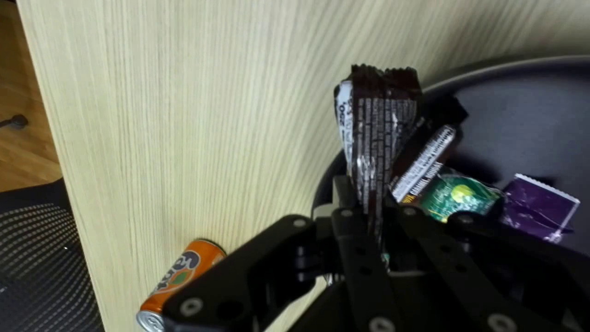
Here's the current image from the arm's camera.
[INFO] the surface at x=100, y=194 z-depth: 435 mm
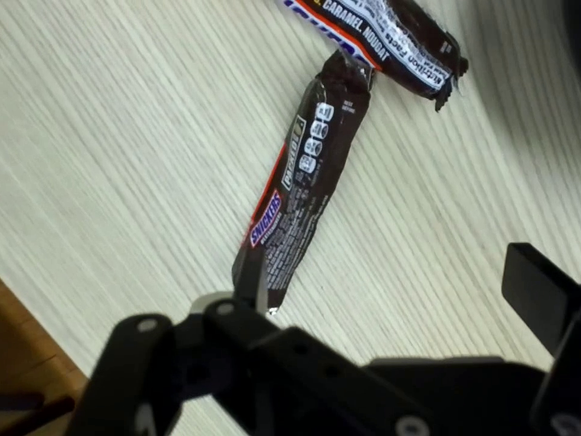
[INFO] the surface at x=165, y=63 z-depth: 229 mm
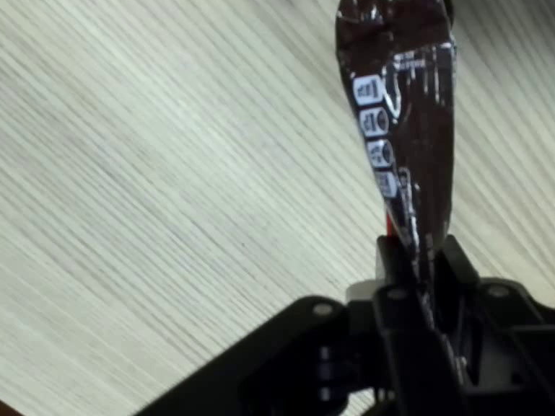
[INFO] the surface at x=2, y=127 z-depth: 238 mm
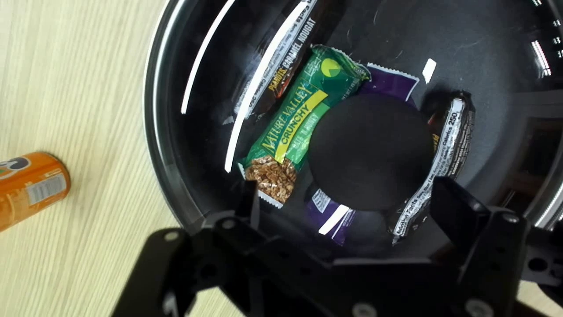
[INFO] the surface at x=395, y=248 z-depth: 279 mm
